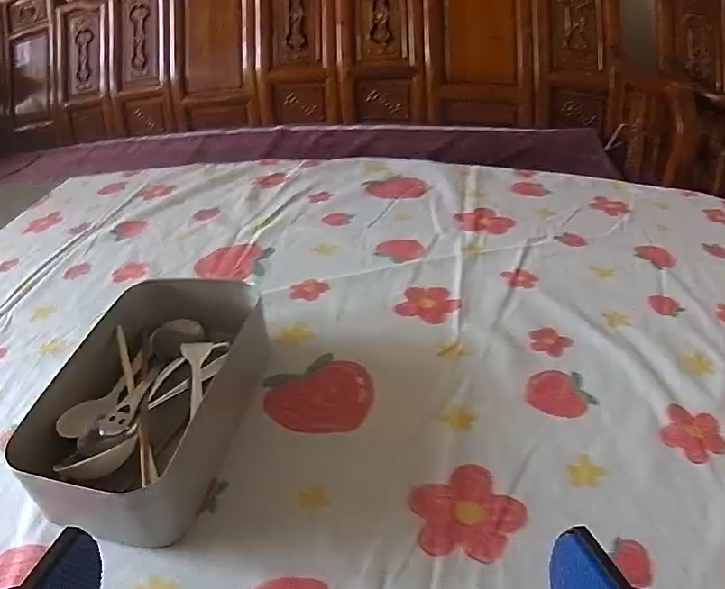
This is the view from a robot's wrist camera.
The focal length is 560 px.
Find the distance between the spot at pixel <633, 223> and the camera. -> Roughly 61.1 centimeters from the viewpoint.
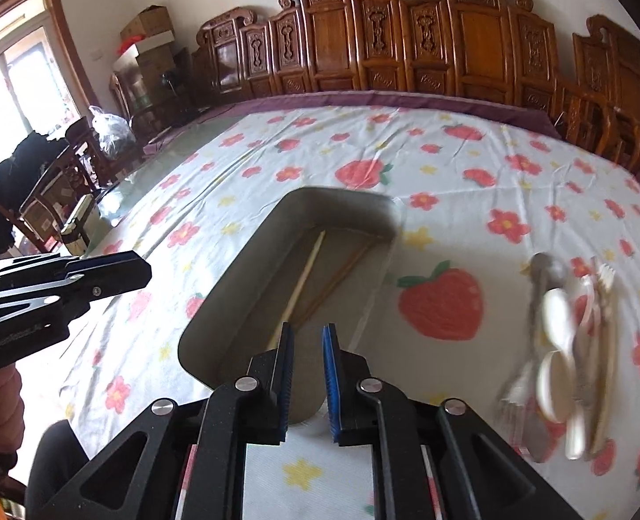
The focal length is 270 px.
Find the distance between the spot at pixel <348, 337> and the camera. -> Roughly 21.5 centimeters from the viewpoint.
